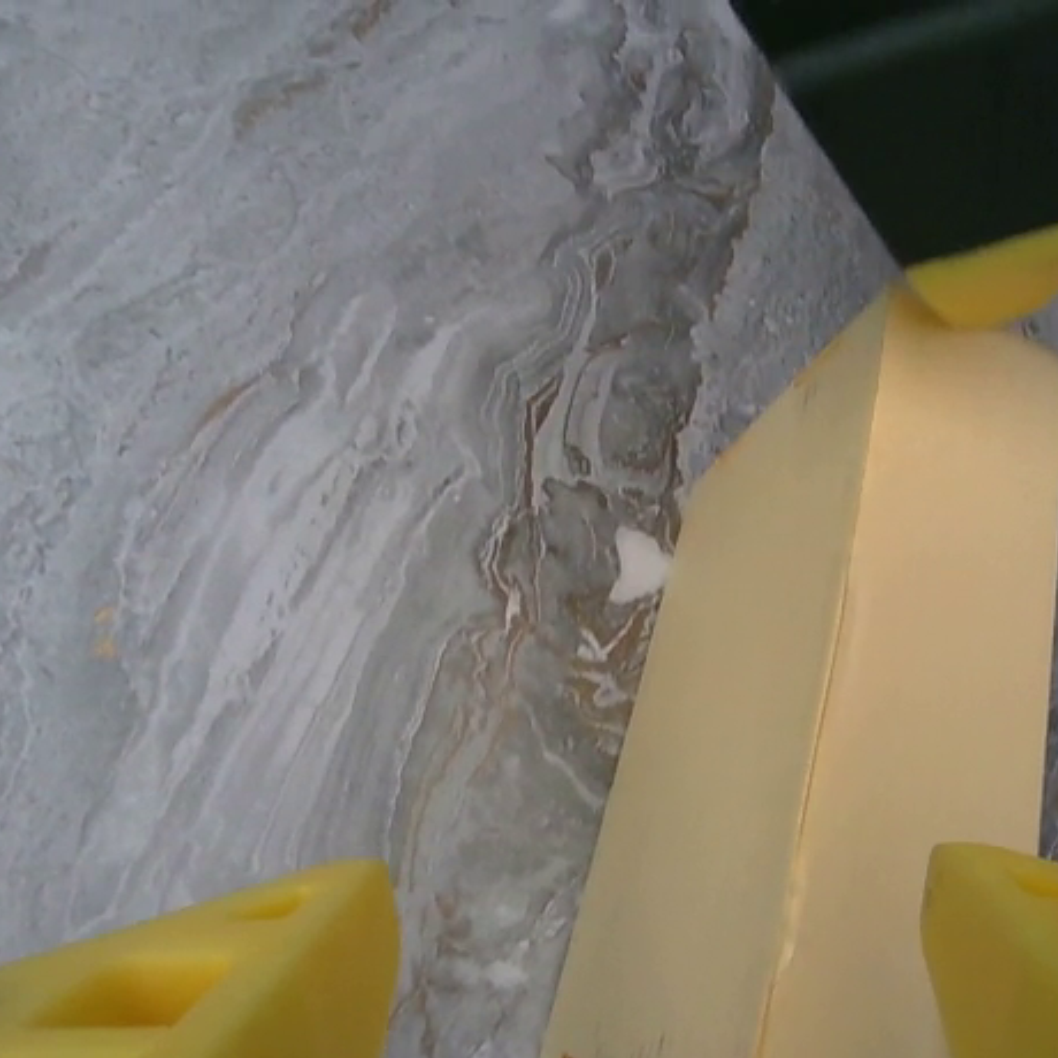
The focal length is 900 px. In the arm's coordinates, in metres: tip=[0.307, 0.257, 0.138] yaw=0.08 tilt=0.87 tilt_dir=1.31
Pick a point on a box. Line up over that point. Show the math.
Box: at (877, 693)
Where the gripper would land: (457, 895)
Gap right in the image ≈ 0.045 m
Gap up in the image ≈ 0.028 m
Image right, in the arm's axes = (cos(yaw), sin(yaw)) = (cos(0.08), sin(0.08)) = (0.997, 0.080)
Image up, in the arm's axes = (-sin(yaw), cos(yaw)) = (-0.080, 0.997)
Move = gap right × image right + gap up × image up = 0.045 × (0.997, 0.080) + 0.028 × (-0.080, 0.997) = (0.043, 0.032) m
Goal = tip + move = (0.307, 0.257) + (0.043, 0.032) = (0.350, 0.289) m
Distance to move = √(0.043² + 0.032²) = 0.054 m
Lined up already (within 0.02 m)? 0.054 ≥ 0.02, so no
